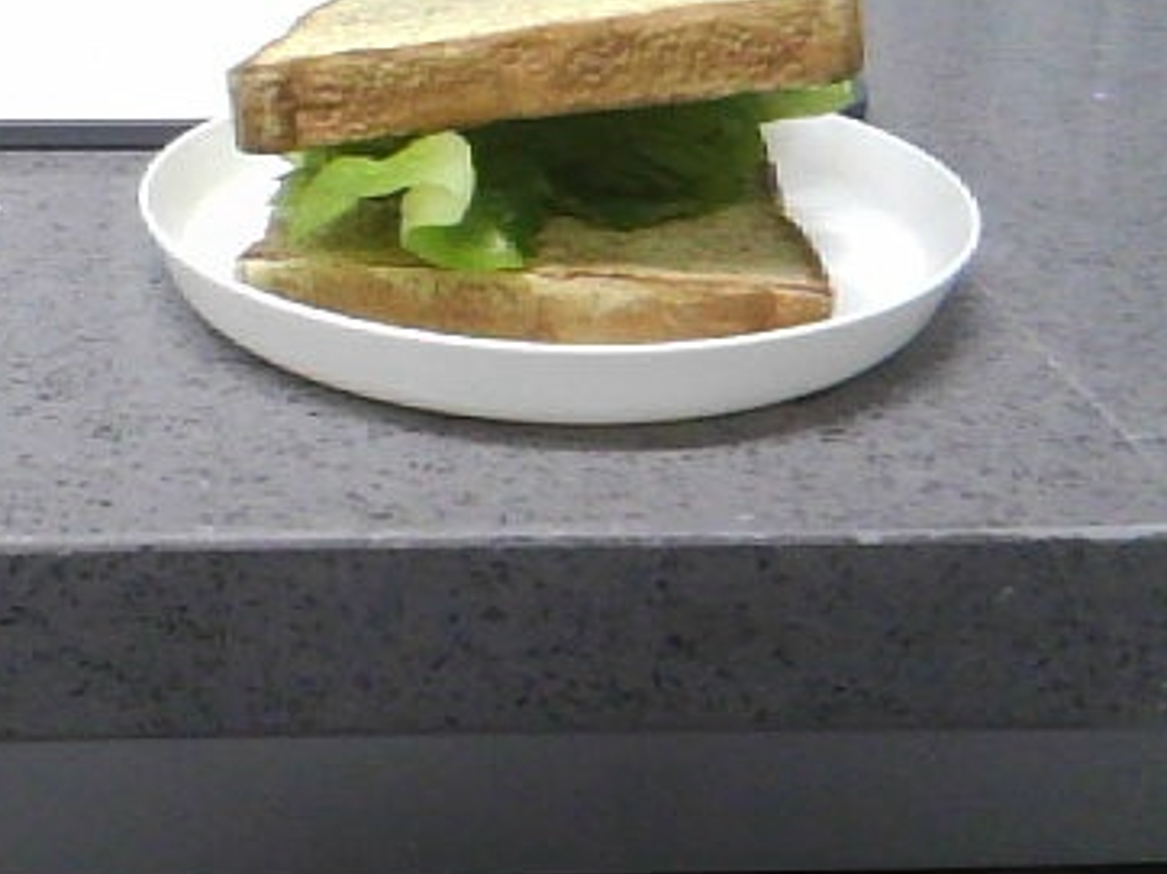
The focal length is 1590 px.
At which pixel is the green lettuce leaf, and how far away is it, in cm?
(710, 166), 34.0 cm
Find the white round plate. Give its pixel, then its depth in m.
(884, 211), 0.376 m
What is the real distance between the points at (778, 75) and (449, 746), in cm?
13.9
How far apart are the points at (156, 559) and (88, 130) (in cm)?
21.6
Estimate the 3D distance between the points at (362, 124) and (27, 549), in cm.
10.0
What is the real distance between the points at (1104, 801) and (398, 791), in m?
0.140
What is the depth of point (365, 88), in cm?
29.4
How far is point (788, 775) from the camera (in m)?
0.308
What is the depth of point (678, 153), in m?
0.342
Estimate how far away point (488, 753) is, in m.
0.303
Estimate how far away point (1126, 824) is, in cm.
31.6
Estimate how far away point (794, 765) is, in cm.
30.7
